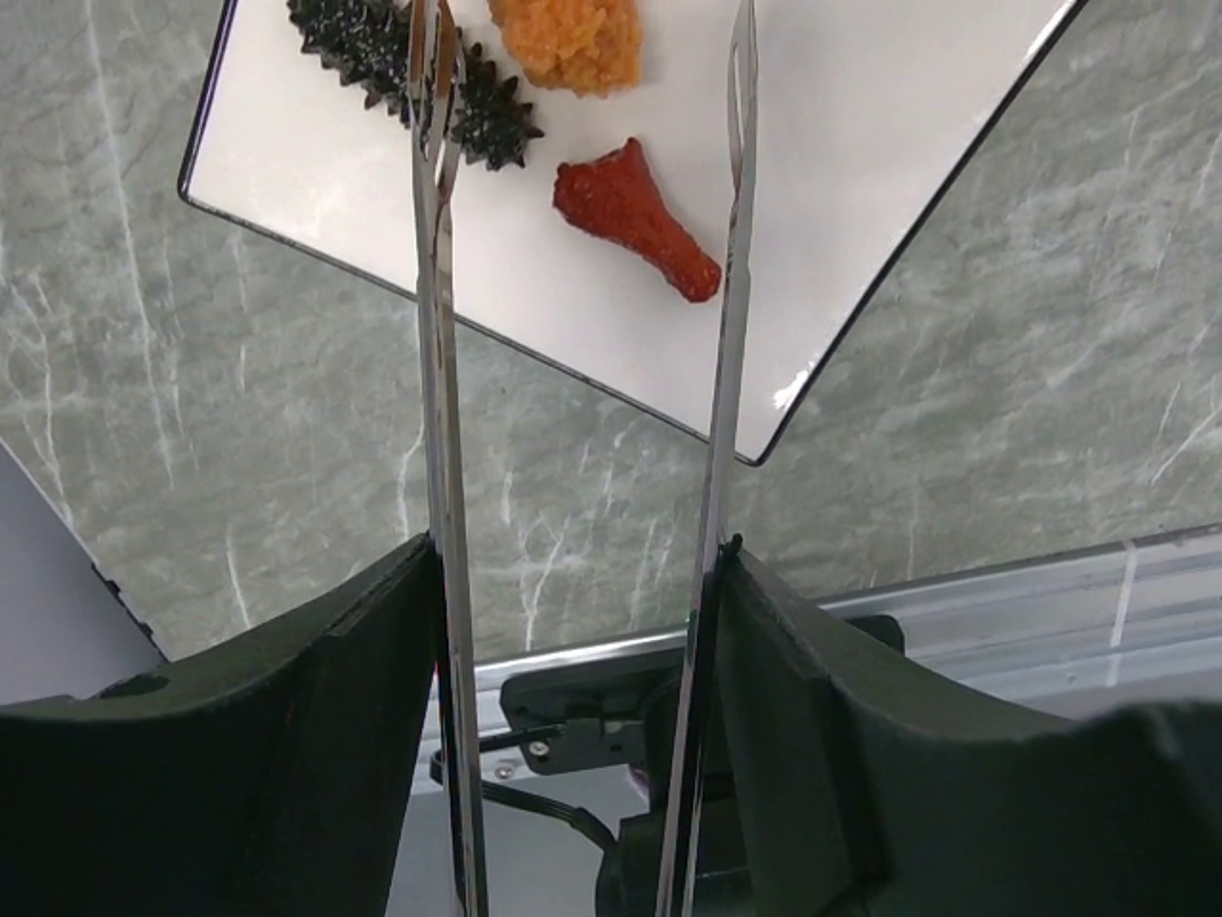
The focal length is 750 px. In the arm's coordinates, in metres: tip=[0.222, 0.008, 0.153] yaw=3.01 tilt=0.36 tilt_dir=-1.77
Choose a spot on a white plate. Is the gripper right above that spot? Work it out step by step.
White plate: at (881, 90)
Where the gripper would land: (585, 326)
Error right in the image ≈ 0.091 m
Error up in the image ≈ 0.076 m
Image right, in the arm's axes = (cos(yaw), sin(yaw)) = (cos(3.01), sin(3.01)) = (-0.991, 0.131)
Image up, in the arm's axes = (-sin(yaw), cos(yaw)) = (-0.131, -0.991)
Move = error right · image right + error up · image up = 0.091 · (-0.991, 0.131) + 0.076 · (-0.131, -0.991) = (-0.100, -0.063) m
Goal = tip + move = (0.222, 0.008) + (-0.100, -0.063) = (0.122, -0.055) m
Distance to move = √((-0.100)² + (-0.063)²) = 0.118 m
Lined up (within 0.02 m)? 0.118 ≥ 0.02, so no
